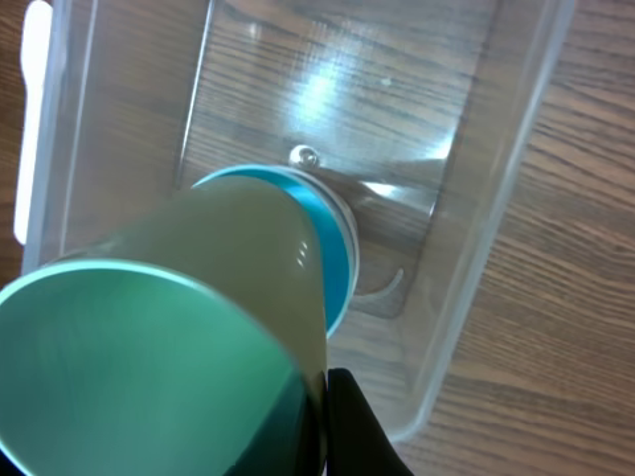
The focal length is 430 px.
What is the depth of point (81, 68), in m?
0.181
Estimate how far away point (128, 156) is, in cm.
28.1
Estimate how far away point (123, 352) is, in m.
0.113
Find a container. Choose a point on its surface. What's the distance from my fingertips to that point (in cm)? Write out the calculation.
Where the fingertips would meet: pixel (315, 393), depth ≈ 9.5 cm
Container: pixel (377, 93), depth ≈ 24.5 cm
Forward = object depth − fingertip depth = 24.5 − 9.5 = 15.0 cm
Right of the fingertips ≈ 3.5 cm
Down from the fingertips ≈ -11.7 cm
Total distance = √(forward² + right² + down²) = √(15.0² + 3.5² + (-11.7)²) = 19.3 cm
